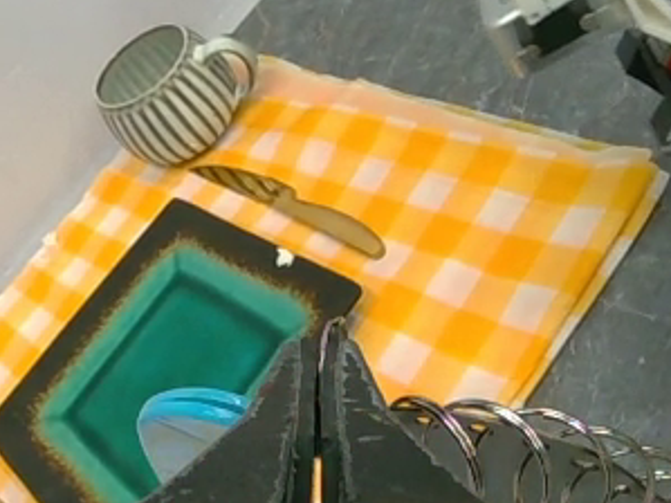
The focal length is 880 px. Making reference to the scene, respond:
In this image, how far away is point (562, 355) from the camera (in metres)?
0.427

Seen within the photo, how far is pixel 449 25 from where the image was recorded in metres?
0.618

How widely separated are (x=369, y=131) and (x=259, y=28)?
21.8 cm

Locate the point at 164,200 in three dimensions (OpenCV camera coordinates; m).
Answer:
(-0.129, -0.038, 0.666)

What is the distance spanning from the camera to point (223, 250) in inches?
22.65

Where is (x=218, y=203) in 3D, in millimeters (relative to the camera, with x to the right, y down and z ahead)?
(-84, -35, 630)

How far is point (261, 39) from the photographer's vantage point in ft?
2.422

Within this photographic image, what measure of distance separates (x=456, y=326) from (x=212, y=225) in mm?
205

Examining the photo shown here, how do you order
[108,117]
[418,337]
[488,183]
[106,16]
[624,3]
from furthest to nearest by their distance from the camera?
[106,16]
[108,117]
[488,183]
[418,337]
[624,3]

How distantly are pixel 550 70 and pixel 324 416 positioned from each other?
471 mm

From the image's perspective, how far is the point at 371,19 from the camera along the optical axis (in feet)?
2.199

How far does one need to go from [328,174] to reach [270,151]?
6.6 cm

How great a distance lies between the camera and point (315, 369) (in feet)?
0.427

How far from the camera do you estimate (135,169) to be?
0.709 m

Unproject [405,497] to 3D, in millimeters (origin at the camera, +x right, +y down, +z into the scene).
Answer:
(7, 23, 83)

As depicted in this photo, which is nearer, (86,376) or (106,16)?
(86,376)

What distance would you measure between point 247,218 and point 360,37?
173 mm

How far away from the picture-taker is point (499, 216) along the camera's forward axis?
49.0 cm

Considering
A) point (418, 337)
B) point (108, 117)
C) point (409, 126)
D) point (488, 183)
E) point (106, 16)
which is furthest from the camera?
point (106, 16)

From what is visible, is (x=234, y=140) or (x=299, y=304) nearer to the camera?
(x=299, y=304)

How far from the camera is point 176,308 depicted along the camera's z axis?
574 mm

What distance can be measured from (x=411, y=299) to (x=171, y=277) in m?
0.185

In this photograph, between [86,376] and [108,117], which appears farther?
[108,117]
